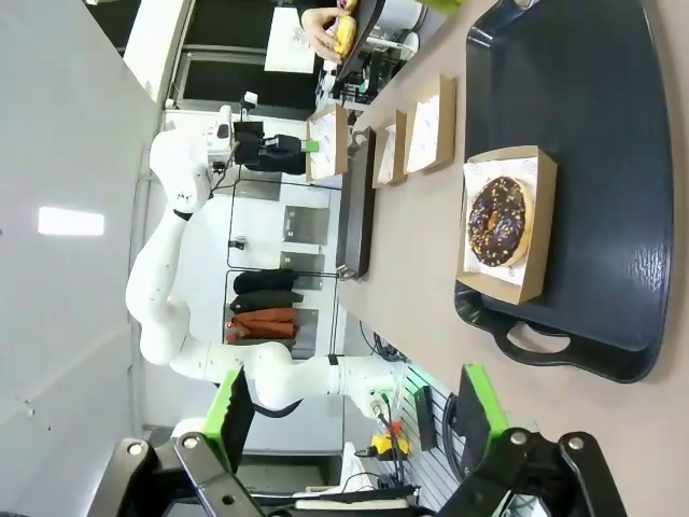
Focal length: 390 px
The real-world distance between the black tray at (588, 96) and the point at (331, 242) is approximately 4.3 m.
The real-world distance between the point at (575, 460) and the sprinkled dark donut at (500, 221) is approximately 0.3 m.
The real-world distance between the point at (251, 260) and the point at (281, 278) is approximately 0.4 m.
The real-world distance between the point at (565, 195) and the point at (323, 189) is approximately 4.3 m.
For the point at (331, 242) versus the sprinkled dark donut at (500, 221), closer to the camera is the sprinkled dark donut at (500, 221).
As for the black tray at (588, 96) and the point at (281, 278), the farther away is the point at (281, 278).
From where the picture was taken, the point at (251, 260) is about 4.3 m away.
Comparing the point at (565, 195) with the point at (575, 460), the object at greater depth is the point at (565, 195).
